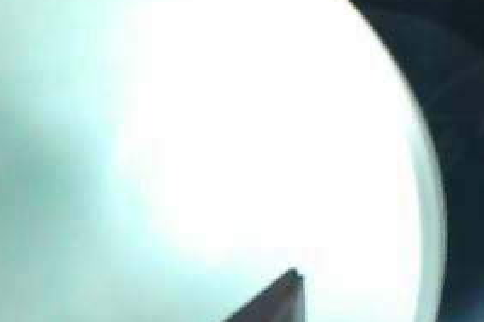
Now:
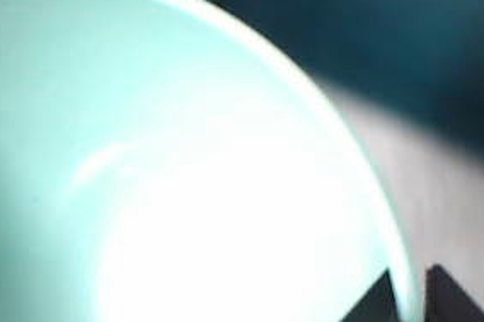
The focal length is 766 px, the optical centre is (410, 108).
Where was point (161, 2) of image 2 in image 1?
moved
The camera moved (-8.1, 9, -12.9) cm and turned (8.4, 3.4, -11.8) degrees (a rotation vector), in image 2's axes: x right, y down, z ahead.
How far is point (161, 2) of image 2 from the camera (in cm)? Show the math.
Match in image 1: it moved, so can't triangulate
Estimated depth ≈ 12.4 cm
